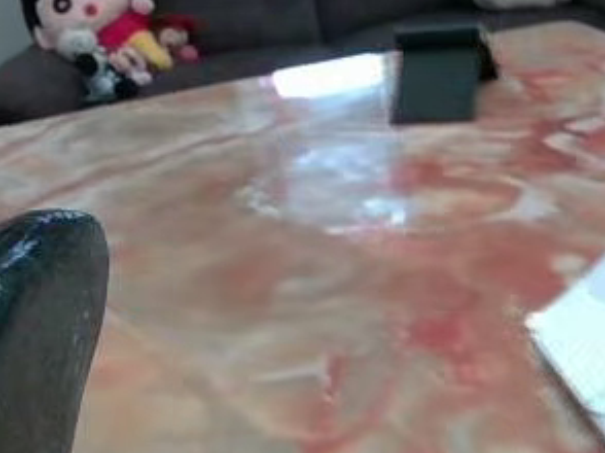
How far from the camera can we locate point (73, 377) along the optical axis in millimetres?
92

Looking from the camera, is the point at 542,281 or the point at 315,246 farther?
the point at 315,246

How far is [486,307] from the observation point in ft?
1.244

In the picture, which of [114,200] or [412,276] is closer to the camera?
[412,276]

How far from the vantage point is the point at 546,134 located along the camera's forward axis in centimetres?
55.9

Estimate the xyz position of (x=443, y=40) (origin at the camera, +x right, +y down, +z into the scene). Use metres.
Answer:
(0.110, -0.146, 0.643)

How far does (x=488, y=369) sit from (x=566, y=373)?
1.28 inches

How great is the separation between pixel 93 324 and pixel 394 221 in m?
0.386

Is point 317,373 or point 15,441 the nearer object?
point 15,441

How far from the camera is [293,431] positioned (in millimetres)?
326

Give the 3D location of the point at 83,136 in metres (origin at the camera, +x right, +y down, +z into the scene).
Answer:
(-0.200, -0.083, 0.765)

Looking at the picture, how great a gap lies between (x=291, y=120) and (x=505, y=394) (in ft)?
1.331

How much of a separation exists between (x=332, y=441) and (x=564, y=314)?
112mm

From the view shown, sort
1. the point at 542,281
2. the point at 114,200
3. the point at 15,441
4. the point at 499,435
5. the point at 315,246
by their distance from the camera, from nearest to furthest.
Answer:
the point at 15,441, the point at 499,435, the point at 542,281, the point at 315,246, the point at 114,200

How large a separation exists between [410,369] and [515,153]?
0.776 feet

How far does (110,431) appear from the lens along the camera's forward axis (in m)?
0.347

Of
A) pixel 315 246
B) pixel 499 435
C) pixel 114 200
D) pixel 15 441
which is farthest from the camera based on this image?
pixel 114 200

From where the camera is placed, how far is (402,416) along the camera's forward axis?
1.056 feet

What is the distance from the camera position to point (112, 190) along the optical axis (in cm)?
61.4

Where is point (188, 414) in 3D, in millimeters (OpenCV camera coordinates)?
(-46, 76, 348)

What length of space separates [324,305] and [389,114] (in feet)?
0.928

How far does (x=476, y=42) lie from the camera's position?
633 mm

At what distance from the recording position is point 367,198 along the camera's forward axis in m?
0.514
